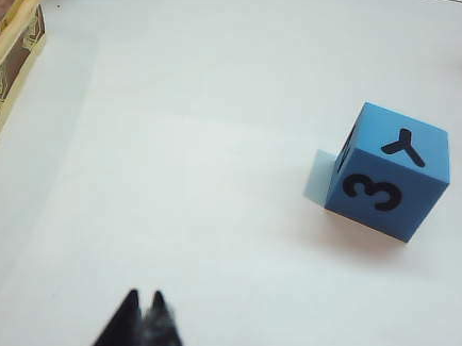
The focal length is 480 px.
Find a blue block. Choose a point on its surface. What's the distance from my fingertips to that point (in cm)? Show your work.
Where the fingertips would meet: at (143, 310), depth ≈ 9.5 cm
Blue block: at (391, 168), depth ≈ 25.9 cm
Ahead = object depth - fingertip depth = 25.9 - 9.5 = 16.4 cm
Right of the fingertips ≈ 11.6 cm
Down from the fingertips ≈ -1.0 cm
Total distance = √(ahead² + right² + down²) = √(16.4² + 11.6² + (-1.0)²) = 20.1 cm
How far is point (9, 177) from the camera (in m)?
0.269
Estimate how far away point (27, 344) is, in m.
0.201
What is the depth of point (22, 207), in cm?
25.5
